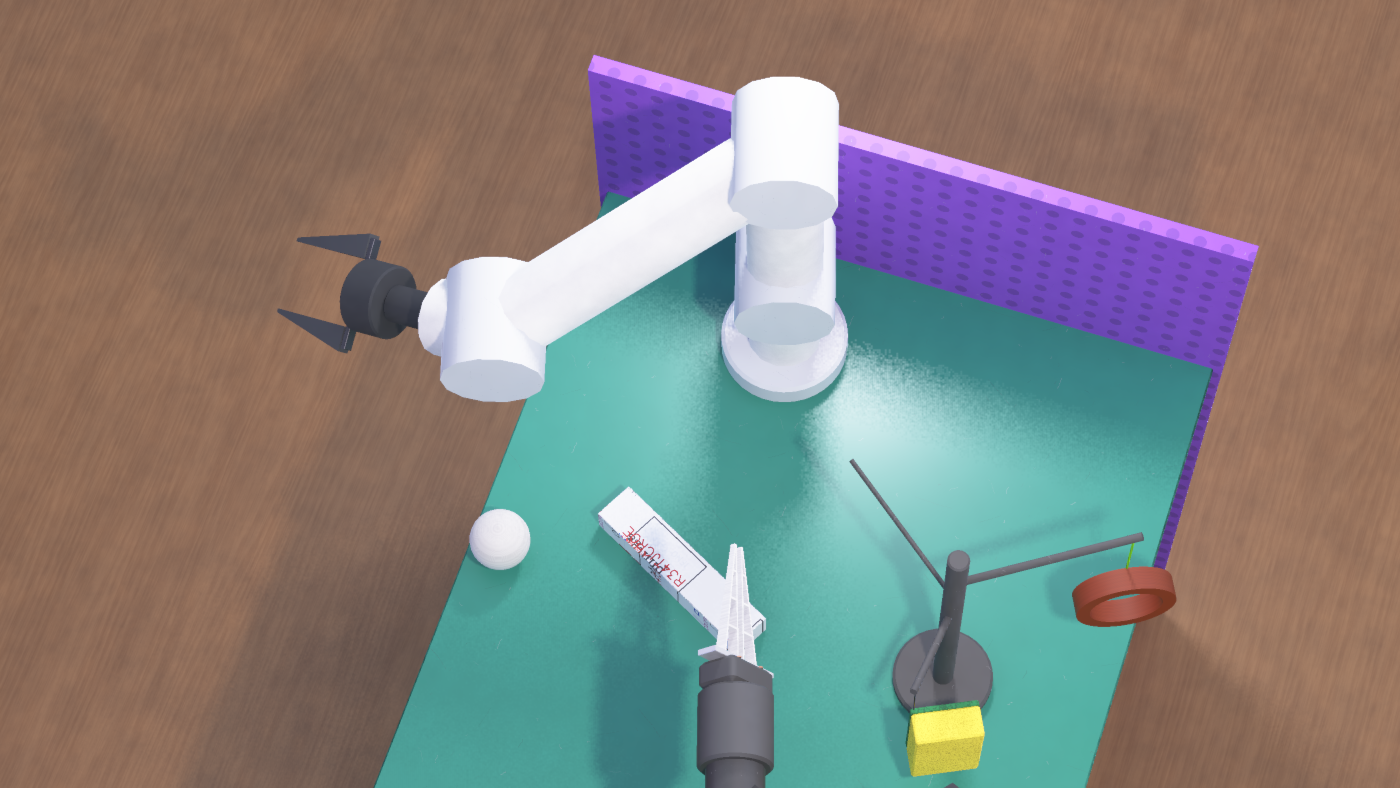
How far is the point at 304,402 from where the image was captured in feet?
15.560

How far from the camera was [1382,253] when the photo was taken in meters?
4.808

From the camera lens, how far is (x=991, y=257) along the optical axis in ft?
12.500

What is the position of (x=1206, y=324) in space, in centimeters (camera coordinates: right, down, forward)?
(55.8, -7.7, 378.3)

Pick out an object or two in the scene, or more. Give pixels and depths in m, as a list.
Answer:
- ball [499, 539]: 3.734 m

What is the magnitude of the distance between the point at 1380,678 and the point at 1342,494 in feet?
0.872

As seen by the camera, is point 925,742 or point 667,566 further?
point 667,566

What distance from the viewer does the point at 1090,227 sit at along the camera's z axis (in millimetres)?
3672

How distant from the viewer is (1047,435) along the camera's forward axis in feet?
12.611

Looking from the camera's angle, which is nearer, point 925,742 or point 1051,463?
point 925,742

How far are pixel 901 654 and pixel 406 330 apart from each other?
1.286 meters

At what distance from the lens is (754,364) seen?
384.8 cm

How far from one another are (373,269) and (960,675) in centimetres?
76.8

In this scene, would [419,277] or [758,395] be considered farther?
[419,277]

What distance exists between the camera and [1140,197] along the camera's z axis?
485.1 cm

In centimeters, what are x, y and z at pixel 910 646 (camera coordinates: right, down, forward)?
(22.8, 27.4, 372.9)

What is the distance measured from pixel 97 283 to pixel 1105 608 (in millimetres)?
1829

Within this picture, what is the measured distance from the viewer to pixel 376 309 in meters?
3.656
